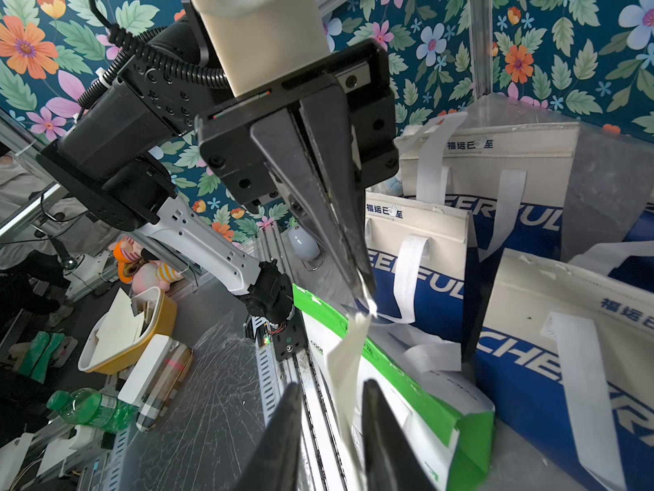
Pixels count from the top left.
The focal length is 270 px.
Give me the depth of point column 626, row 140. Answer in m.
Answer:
0.529 m.
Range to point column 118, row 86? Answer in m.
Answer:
0.216 m.
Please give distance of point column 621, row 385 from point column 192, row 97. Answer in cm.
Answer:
39.4 cm.
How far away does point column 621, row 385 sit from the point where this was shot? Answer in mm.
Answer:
218 mm.
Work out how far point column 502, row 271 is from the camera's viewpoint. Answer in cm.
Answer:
23.7 cm.
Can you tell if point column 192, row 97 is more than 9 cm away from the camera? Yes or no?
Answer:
Yes.
